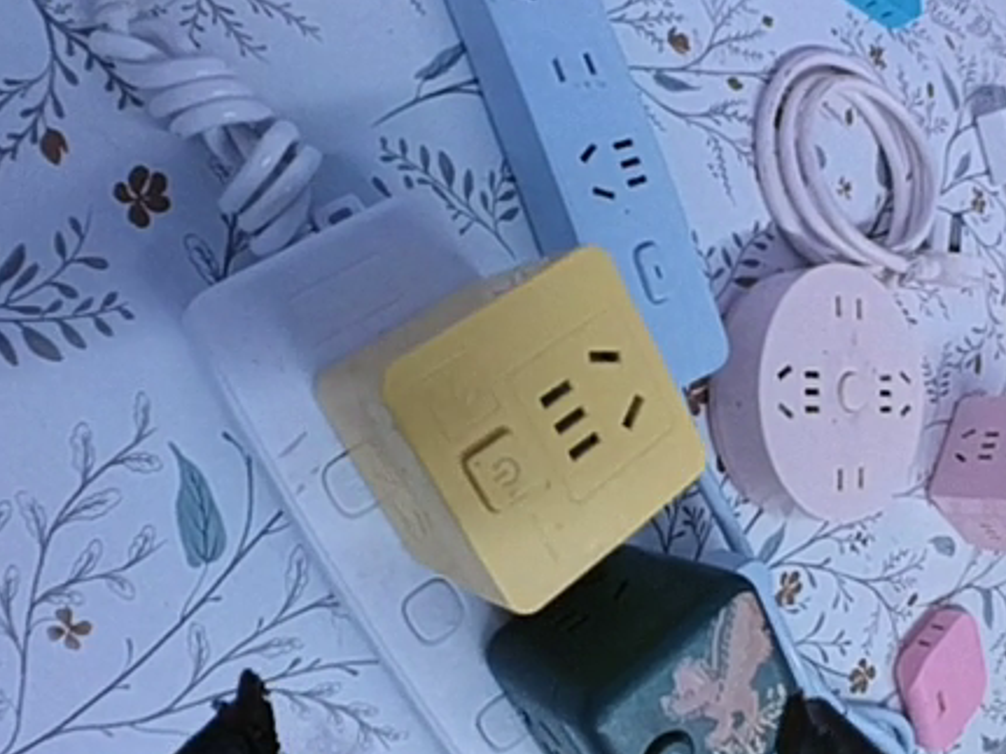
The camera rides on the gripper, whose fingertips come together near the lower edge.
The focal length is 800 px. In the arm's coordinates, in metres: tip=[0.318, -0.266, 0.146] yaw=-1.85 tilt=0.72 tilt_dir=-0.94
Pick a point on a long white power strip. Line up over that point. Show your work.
Long white power strip: pixel (332, 292)
Going straight down, the gripper lands at: (298, 565)
Offset right in the picture ≈ 0.003 m
Offset up in the picture ≈ 0.075 m
Picture right, in the arm's axes = (cos(yaw), sin(yaw)) = (cos(-1.85), sin(-1.85)) = (-0.276, -0.961)
Picture up, in the arm's axes = (-sin(yaw), cos(yaw)) = (0.961, -0.276)
Move = offset right × picture right + offset up × picture up = 0.003 × (-0.276, -0.961) + 0.075 × (0.961, -0.276) = (0.071, -0.024) m
Goal = tip + move = (0.318, -0.266) + (0.071, -0.024) = (0.389, -0.290) m
Length of the move = √(0.071² + (-0.024)²) = 0.075 m
Lined up already (within 0.02 m)? 0.075 ≥ 0.02, so no
